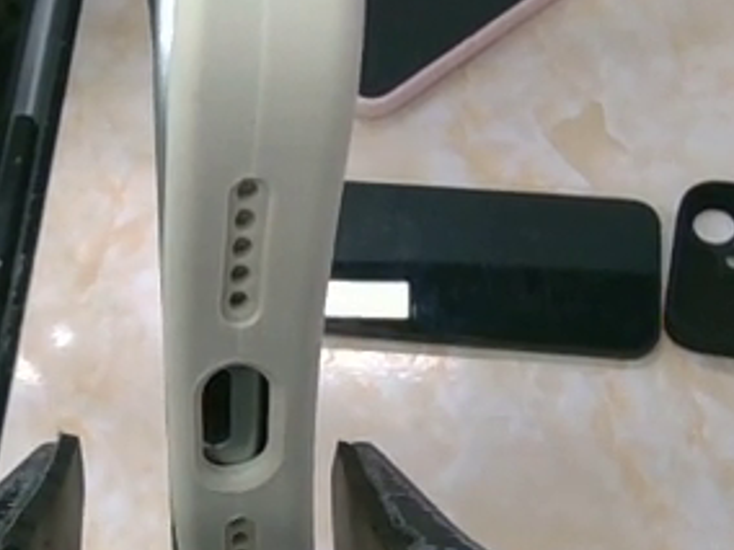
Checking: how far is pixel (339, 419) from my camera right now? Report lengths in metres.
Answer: 0.450
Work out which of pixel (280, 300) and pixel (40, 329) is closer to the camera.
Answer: pixel (280, 300)
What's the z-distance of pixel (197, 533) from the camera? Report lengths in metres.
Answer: 0.100
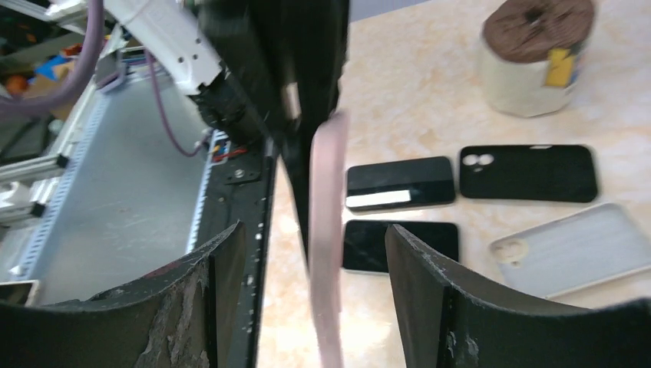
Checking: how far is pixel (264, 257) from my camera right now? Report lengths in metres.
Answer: 0.480
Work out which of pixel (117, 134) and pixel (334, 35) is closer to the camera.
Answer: pixel (334, 35)
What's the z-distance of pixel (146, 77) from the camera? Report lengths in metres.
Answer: 0.820
